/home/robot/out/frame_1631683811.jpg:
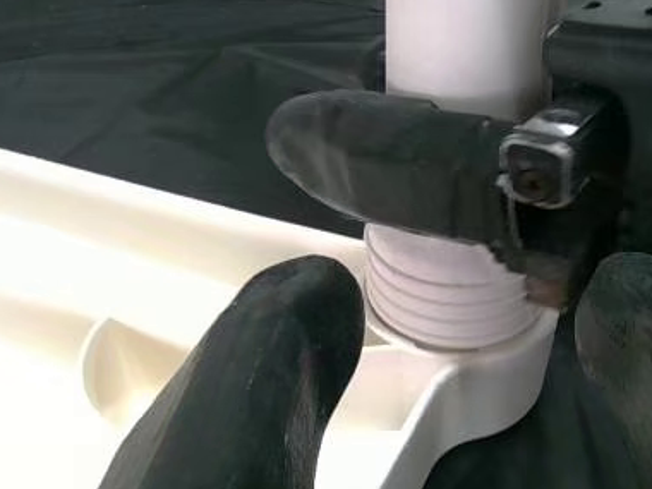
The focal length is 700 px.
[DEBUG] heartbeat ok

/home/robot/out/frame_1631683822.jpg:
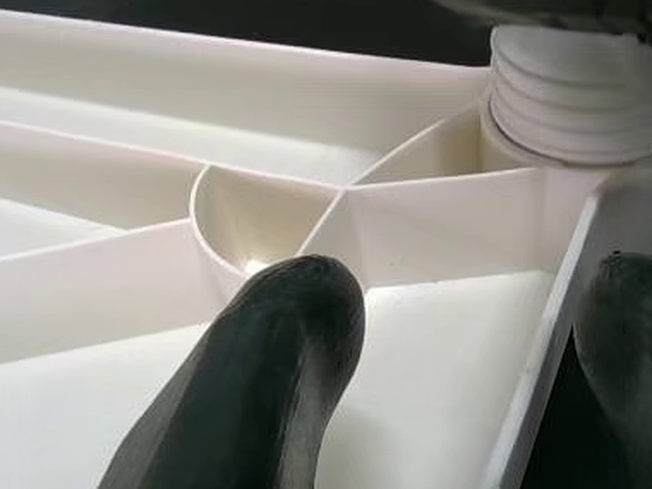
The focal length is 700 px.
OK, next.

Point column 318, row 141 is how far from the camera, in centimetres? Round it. Looks like 21 cm.
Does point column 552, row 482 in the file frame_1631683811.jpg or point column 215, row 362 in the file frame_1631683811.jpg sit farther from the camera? Point column 552, row 482 in the file frame_1631683811.jpg, by depth.
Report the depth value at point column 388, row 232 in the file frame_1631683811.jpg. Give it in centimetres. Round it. Around 15 cm.
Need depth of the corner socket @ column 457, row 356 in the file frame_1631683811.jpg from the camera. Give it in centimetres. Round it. 16 cm from the camera.
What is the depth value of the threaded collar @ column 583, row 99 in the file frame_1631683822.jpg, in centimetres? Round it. Close to 13 cm.
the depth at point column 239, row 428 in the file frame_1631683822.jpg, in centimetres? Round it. Depth: 6 cm.
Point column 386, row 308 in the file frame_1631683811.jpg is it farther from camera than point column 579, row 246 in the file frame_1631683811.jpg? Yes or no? Yes.
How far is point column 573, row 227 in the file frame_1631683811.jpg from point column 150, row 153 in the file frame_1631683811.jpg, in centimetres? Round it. Estimated: 22 cm.
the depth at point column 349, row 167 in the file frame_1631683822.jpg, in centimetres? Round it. It's about 20 cm away.
